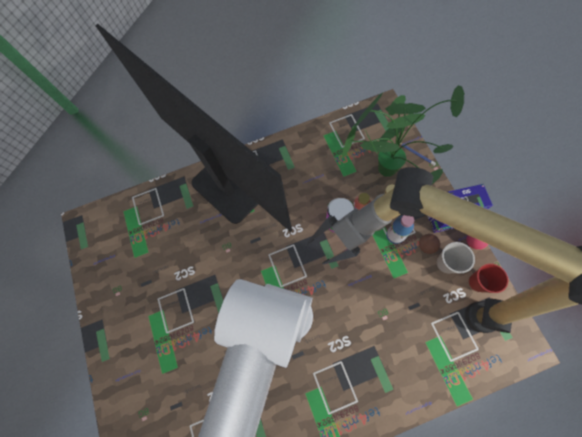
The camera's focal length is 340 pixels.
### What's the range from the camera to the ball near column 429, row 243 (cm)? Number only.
93.5

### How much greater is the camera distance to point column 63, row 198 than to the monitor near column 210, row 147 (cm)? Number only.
133.2

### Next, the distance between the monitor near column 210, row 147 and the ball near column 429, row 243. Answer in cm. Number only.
63.0

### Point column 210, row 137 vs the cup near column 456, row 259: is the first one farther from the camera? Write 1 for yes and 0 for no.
0

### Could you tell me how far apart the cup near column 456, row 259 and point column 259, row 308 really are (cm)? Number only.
70.6

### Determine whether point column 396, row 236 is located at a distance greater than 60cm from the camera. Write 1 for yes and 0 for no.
1

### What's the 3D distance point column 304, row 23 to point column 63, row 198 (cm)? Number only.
202.5

